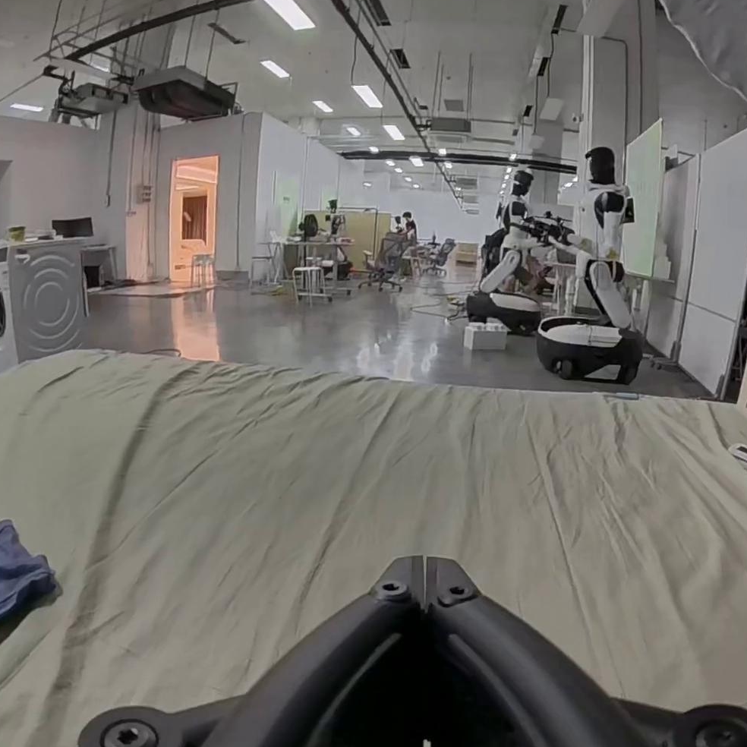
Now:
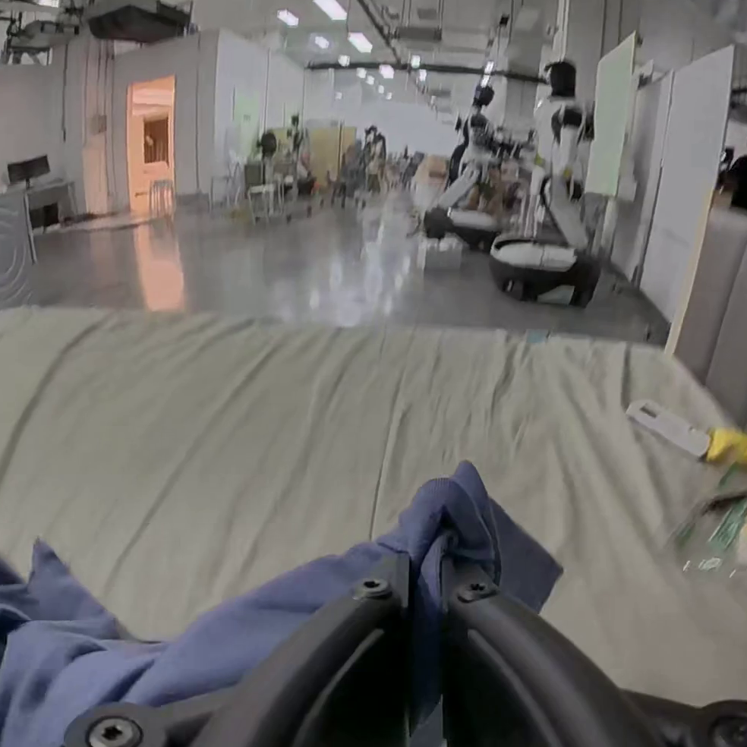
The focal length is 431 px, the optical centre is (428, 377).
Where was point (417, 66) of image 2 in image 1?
[444, 156]
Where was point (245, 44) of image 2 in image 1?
[285, 128]
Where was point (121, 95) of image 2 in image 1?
[165, 168]
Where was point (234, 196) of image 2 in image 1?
[274, 276]
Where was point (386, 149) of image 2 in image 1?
[417, 237]
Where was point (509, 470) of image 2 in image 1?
[656, 499]
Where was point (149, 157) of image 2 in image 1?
[186, 233]
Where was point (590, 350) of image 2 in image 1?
[678, 406]
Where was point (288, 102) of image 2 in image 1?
[323, 188]
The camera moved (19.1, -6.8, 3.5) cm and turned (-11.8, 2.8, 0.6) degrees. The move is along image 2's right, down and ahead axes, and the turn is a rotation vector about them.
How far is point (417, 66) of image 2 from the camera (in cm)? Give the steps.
Match in image 1: (444, 156)
Lens distortion: too large to triangulate
Depth by eye ≈ 580.4 cm
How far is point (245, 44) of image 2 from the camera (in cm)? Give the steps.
Match in image 1: (285, 128)
Lens distortion: too large to triangulate
Depth by eye ≈ 522.2 cm
